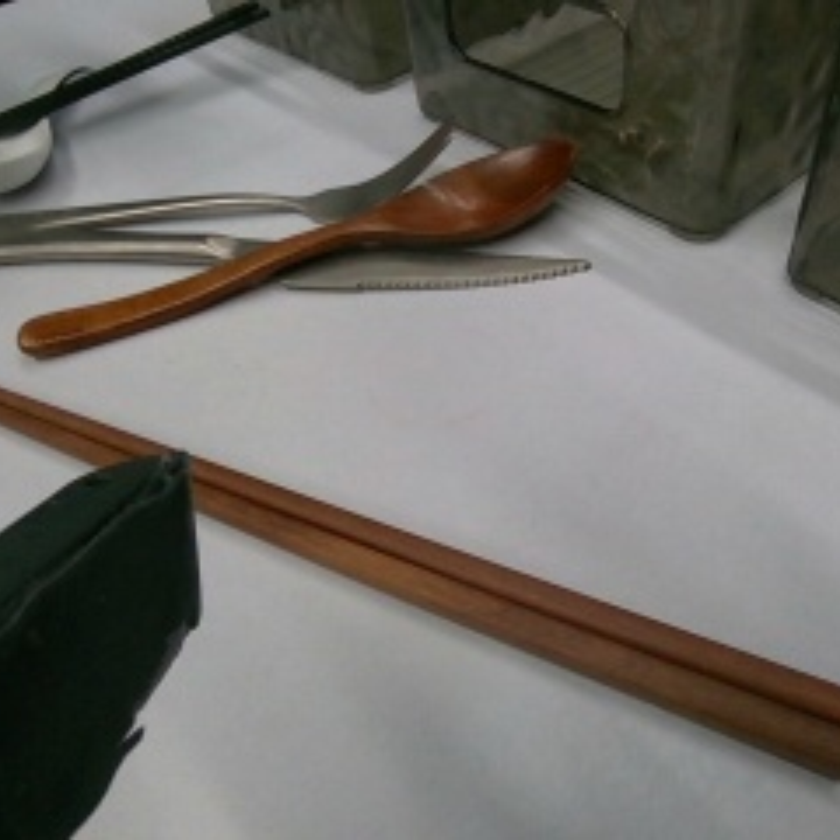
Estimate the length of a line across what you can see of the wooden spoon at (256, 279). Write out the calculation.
Physical size ≈ 17.6 cm
Opposite edges: (45, 355), (572, 167)
Size in the image = √((572 − 45)² + (355 − 167)²) = 560 px
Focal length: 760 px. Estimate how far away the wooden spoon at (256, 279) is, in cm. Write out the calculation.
Depth = focal length × physical size ÷ size in the image = 760 × 17.6 ÷ 560 = 23.9 cm
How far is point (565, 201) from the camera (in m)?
0.26
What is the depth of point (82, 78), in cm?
34.7
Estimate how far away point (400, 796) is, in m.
0.14
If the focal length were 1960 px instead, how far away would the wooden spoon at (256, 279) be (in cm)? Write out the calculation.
Depth = focal length × physical size ÷ size in the image = 1960 × 17.6 ÷ 560 = 61.6 cm
